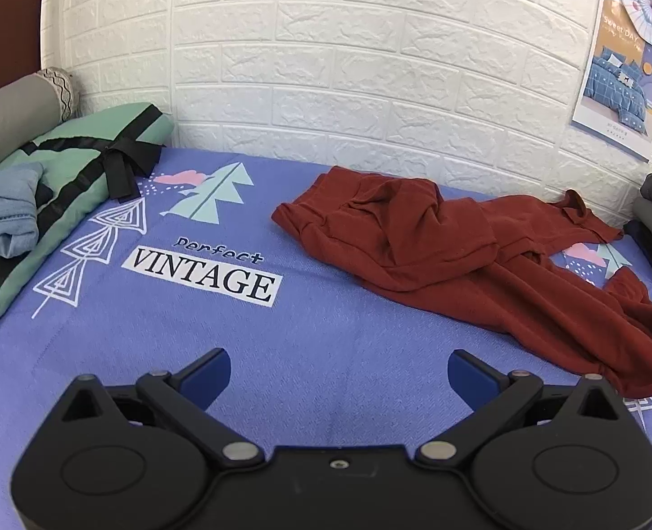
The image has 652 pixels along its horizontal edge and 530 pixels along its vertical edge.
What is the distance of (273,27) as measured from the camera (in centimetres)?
43.1

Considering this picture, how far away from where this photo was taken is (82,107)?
0.557m

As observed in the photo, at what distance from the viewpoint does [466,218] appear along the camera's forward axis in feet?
1.077

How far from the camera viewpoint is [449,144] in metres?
0.502

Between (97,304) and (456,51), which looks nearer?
(97,304)

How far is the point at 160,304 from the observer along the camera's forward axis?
27.5 cm

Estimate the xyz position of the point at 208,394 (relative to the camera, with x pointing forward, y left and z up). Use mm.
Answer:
(117, 46, -49)

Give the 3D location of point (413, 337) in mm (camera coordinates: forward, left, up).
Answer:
(272, -73, -61)

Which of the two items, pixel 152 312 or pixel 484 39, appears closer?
pixel 152 312

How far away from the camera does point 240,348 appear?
0.828ft

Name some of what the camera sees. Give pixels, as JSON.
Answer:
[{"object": "grey bolster", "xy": [8, 114]}]

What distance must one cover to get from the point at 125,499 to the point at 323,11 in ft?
1.840

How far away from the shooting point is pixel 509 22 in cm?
34.9

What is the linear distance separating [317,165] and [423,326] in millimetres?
328

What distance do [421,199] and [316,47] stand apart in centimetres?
31.9

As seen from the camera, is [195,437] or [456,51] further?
[456,51]

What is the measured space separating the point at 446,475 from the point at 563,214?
569 mm

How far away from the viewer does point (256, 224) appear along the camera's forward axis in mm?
377
